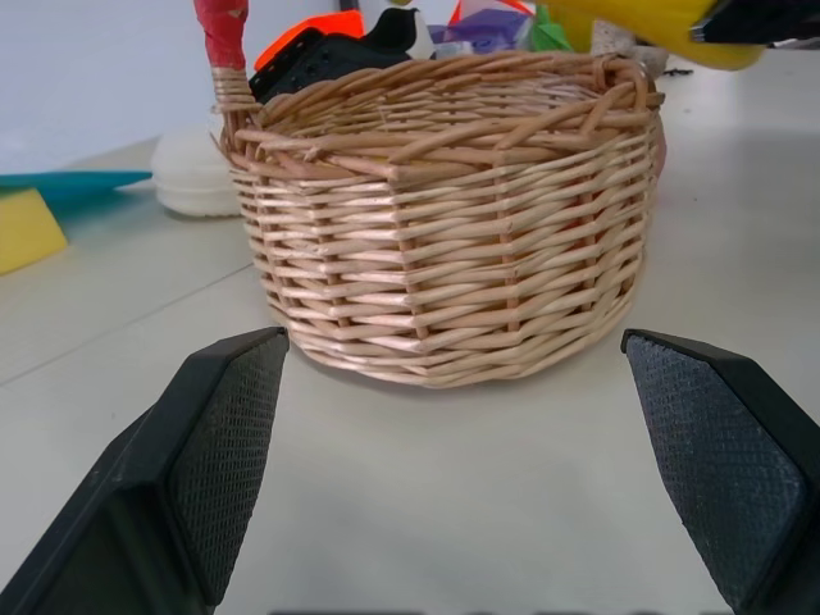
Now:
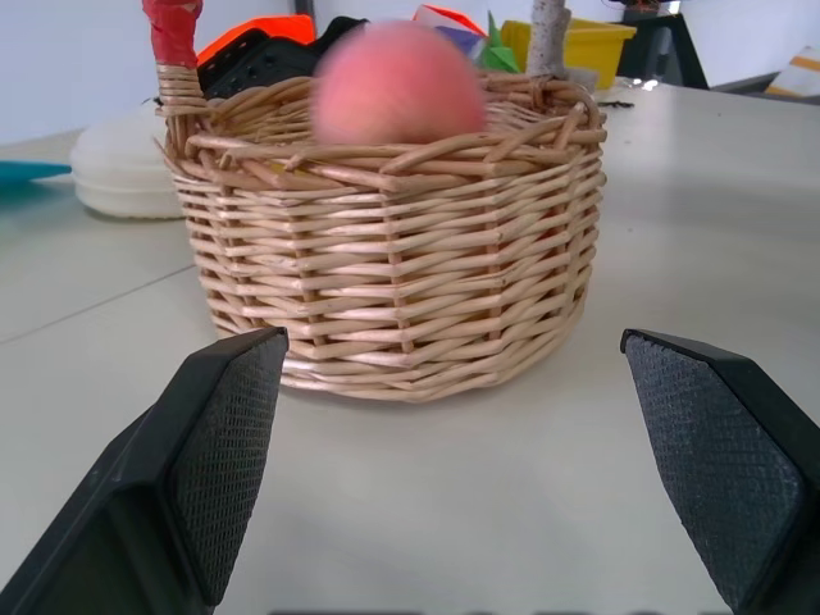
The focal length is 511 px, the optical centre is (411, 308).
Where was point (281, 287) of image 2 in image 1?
[310, 270]
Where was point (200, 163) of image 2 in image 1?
[244, 155]
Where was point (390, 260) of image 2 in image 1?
[400, 247]
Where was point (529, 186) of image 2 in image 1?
[548, 174]
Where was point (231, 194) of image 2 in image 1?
[267, 183]
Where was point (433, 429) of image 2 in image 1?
[449, 414]
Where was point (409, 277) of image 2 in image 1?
[419, 264]
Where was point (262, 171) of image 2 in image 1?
[289, 161]
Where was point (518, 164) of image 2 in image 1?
[533, 151]
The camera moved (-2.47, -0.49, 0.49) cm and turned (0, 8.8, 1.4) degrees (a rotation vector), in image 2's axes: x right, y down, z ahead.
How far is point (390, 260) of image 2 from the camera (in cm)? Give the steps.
Same point in image 1: (400, 247)
Lens distortion: small
With the camera's turn undone = (400, 247) rotated by (0, -8.8, -1.4) degrees = (319, 247)
Disparity in x = 319 − 390 = -71 px
Pixels from centre = 319 − 411 = -92 px
Depth = (focal length × move right − pixels from centre × move ahead) ÷ disparity = (511 × (-2.47) − (-92) × 0.49) ÷ (-71) = (-1262.17 − (-45.08)) ÷ (-71) = -1217.09 ÷ (-71) = 17.1 cm
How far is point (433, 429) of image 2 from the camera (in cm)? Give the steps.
Same point in image 1: (449, 414)
Lens distortion: small
With the camera's turn undone = (449, 414) rotated by (0, -8.8, -1.4) degrees = (373, 414)
Disparity in x = 373 − 433 = -60 px
Pixels from centre = 373 − 411 = -38 px
Depth = (focal length × move right − pixels from centre × move ahead) ÷ disparity = (511 × (-2.47) − (-38) × 0.49) ÷ (-60) = (-1262.17 − (-18.62)) ÷ (-60) = -1243.55 ÷ (-60) = 20.7 cm
